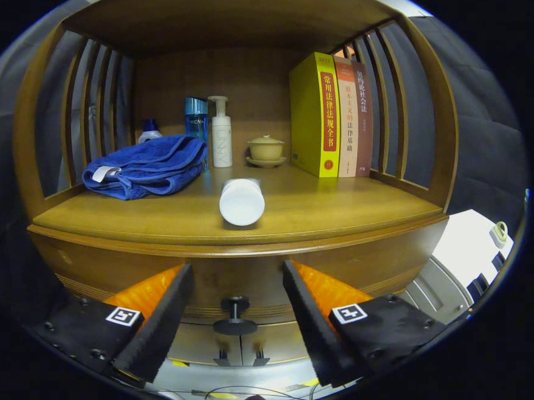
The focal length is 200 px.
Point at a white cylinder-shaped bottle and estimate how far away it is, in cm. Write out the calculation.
Location: (241, 201)
Opposite edges: (219, 202), (264, 202)
Size in pixels = 264 - 219 = 45 px
Real size: about 3.7 cm
Distance from the camera = focal length * real size / size in pixels = 200 * 3.7 / 45 = 16.4 cm
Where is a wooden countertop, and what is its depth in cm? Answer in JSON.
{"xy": [330, 206], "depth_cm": 20.3}
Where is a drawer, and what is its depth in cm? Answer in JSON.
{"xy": [240, 278], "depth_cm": 14.4}
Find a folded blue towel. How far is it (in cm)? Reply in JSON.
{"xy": [145, 166], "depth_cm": 24.5}
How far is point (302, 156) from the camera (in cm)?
40.8
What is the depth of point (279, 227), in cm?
16.4
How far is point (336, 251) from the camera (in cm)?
14.1
